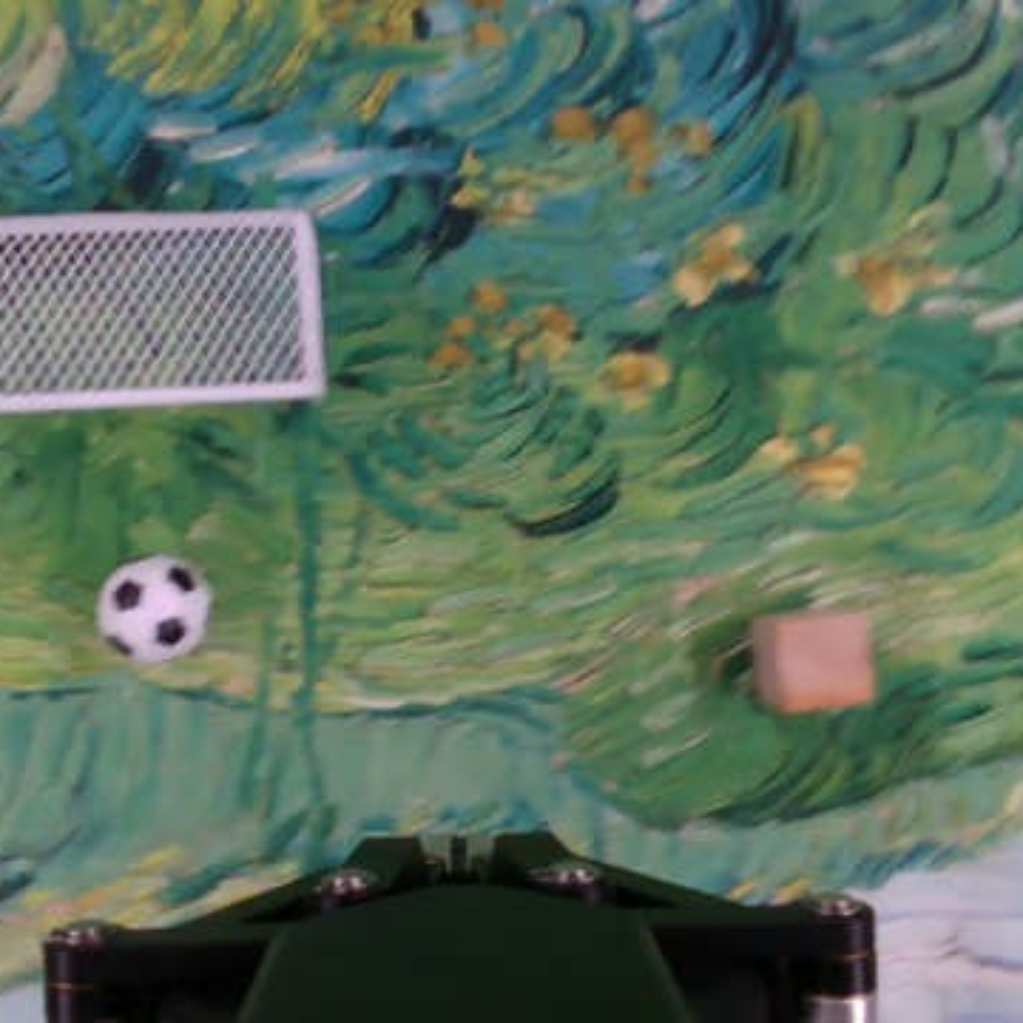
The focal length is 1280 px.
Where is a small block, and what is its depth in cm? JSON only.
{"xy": [814, 649], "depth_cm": 43.1}
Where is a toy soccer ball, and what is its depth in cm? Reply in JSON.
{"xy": [157, 595], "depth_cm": 41.2}
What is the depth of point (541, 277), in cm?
45.1
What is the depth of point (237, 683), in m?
0.45
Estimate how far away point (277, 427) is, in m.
0.45
